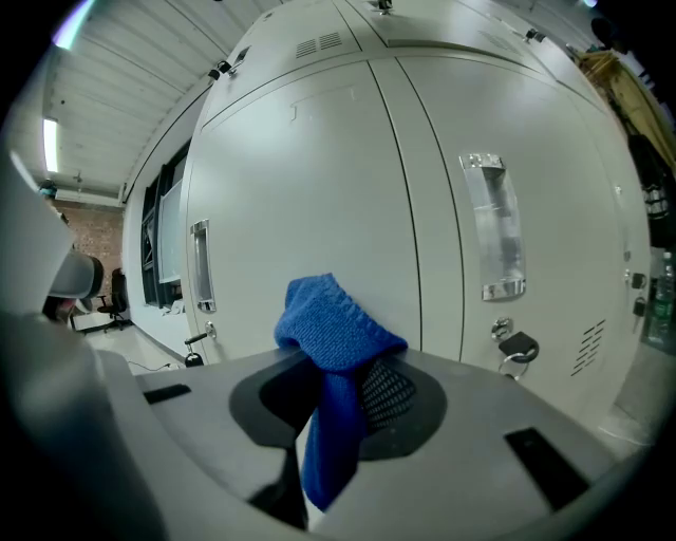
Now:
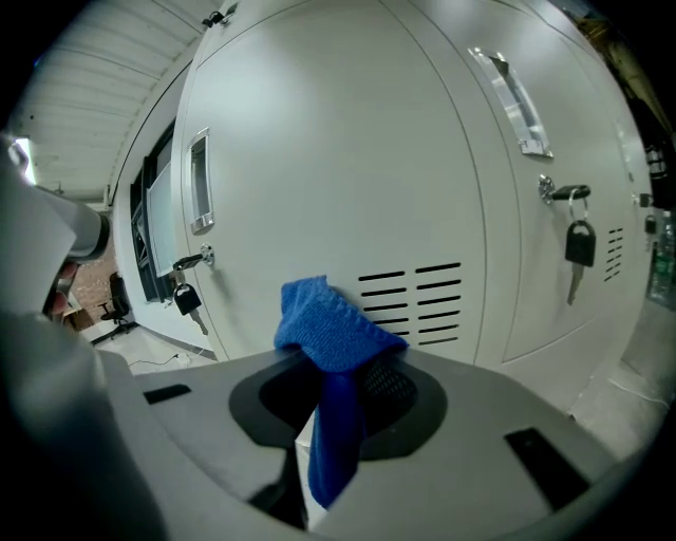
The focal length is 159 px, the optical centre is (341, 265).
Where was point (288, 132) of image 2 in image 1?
[271, 263]
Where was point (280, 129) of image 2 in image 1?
[264, 257]
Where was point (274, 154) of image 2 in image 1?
[260, 279]
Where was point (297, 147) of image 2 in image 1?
[277, 281]
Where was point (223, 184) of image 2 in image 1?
[222, 284]
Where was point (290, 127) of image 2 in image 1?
[272, 259]
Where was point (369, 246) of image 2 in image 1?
hidden
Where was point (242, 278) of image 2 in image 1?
[238, 357]
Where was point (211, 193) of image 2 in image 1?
[213, 286]
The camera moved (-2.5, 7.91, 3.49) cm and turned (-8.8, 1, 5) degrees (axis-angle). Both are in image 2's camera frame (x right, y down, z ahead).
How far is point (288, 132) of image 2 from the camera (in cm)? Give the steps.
In image 1: (271, 263)
Lens distortion: too large to triangulate
Estimated depth ≈ 9.1 cm
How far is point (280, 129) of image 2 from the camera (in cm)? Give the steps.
In image 1: (264, 257)
Lens distortion: too large to triangulate
Estimated depth ≈ 9.2 cm
